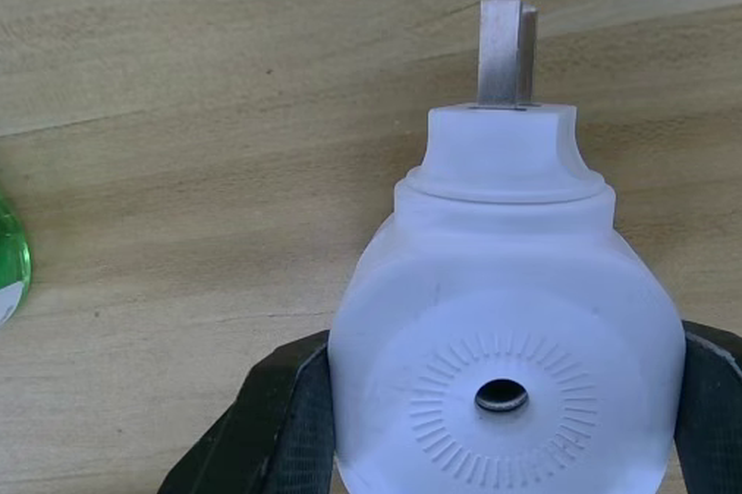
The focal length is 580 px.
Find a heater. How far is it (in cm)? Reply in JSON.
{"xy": [508, 387], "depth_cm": 9.0}
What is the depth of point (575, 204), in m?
0.08
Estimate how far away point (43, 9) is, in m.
0.10
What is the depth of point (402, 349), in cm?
8.4
